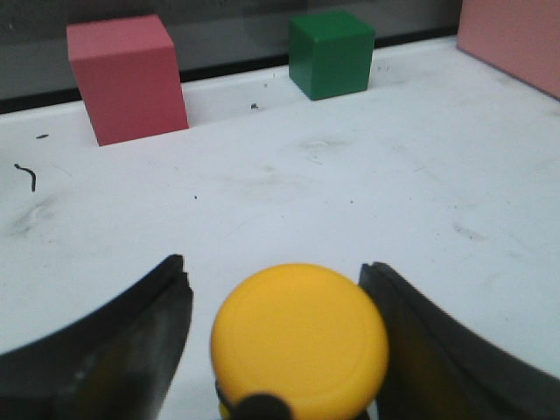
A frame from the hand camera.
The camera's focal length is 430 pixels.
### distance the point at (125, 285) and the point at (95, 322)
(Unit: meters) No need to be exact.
0.12

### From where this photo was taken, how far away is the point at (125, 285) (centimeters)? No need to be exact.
20

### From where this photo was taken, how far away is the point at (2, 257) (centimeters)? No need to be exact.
21

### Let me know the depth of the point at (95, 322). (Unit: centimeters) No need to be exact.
8

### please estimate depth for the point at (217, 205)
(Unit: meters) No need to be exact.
0.24

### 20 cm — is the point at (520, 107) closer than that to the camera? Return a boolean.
False

